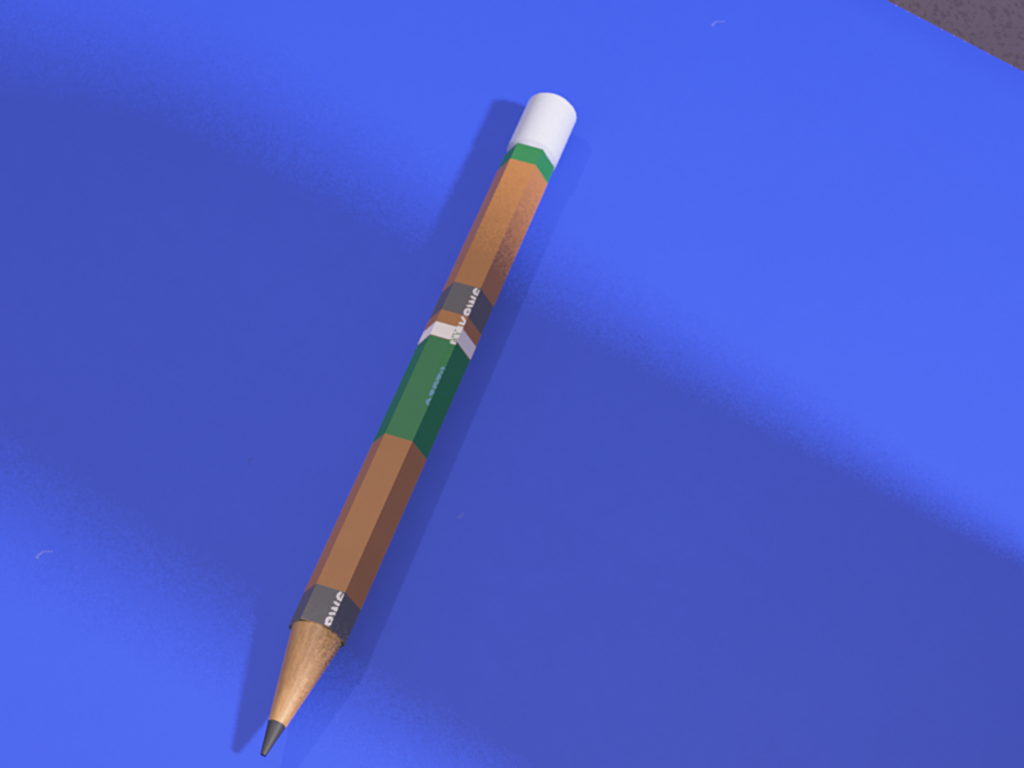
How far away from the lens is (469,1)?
1.359 feet

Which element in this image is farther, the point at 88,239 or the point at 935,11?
the point at 935,11

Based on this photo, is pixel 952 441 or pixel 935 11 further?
pixel 935 11

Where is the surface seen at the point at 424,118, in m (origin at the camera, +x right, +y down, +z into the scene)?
(-0.017, -0.050, 0.396)

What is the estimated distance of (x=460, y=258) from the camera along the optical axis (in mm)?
367

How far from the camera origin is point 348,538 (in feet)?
1.086

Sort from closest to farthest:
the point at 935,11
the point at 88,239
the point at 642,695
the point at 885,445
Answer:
the point at 642,695, the point at 885,445, the point at 88,239, the point at 935,11

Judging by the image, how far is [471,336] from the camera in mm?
357

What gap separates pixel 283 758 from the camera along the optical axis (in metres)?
0.319

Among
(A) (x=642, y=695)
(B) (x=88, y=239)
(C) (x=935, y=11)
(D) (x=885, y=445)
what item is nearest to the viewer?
(A) (x=642, y=695)

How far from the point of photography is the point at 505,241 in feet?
1.207

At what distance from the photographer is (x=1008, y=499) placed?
34.7 centimetres

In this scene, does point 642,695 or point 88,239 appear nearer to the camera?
point 642,695

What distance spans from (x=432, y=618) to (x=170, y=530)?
0.046 m

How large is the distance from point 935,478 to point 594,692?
0.071 meters

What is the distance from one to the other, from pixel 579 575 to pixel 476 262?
61 mm

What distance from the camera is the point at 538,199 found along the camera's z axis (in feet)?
1.238

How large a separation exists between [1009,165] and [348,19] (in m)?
0.131

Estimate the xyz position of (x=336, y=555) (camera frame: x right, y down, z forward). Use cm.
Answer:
(-2.8, 2.7, 32.9)

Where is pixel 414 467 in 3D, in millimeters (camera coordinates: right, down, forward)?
(-16, 14, 342)

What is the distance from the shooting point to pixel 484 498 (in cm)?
34.6

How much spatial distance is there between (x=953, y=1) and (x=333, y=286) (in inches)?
5.30

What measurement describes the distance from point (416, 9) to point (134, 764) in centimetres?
16.7
